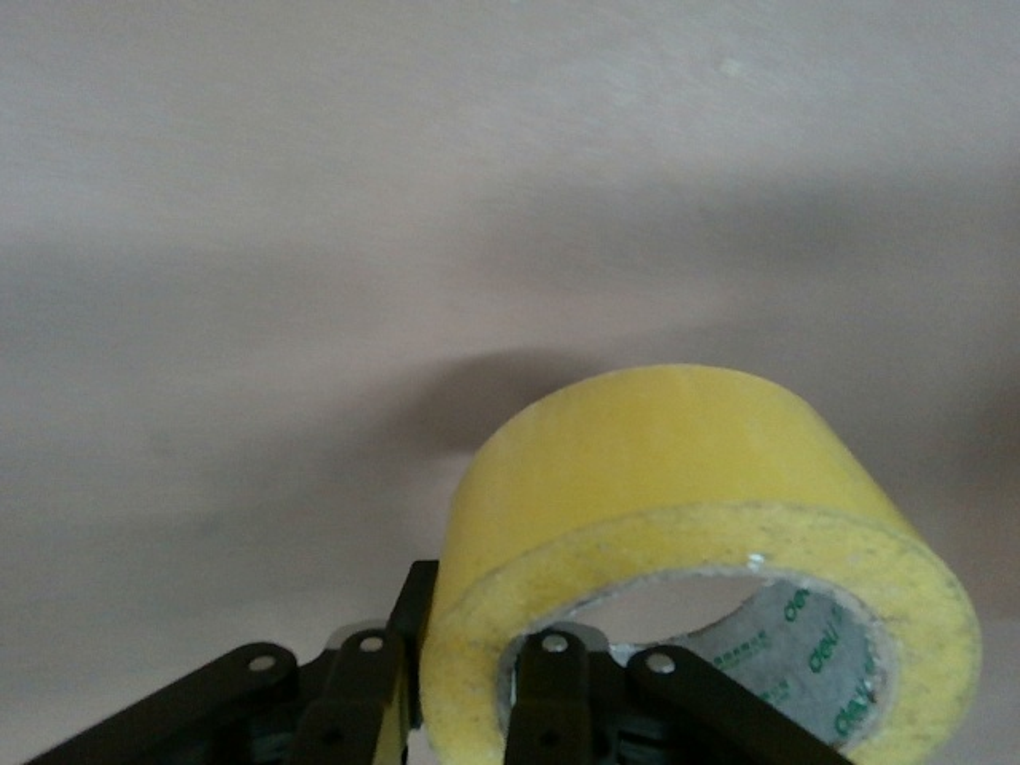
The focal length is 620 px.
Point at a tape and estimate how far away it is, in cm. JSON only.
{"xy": [649, 474], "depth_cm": 11.4}
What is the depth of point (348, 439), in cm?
19.6
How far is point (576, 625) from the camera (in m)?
0.128
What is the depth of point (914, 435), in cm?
24.0
